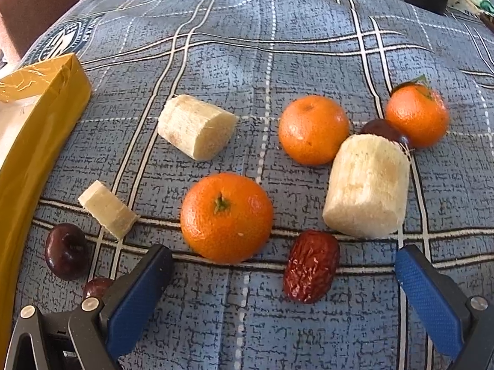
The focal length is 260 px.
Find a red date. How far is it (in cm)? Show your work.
Position in the image: (311, 266)
Edge pixels: (287, 260), (336, 274)
Size in pixels = √((336 - 287)² + (274 - 260)²) = 51 px
Physical size ≈ 2.0 cm
Depth = focal length · physical size / size in pixels = 260 · 2.0 / 51 = 10.2 cm
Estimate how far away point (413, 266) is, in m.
0.089
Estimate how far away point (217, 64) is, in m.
0.169
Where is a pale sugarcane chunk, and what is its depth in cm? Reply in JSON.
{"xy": [368, 199], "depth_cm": 8.9}
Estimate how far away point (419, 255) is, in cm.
9.2
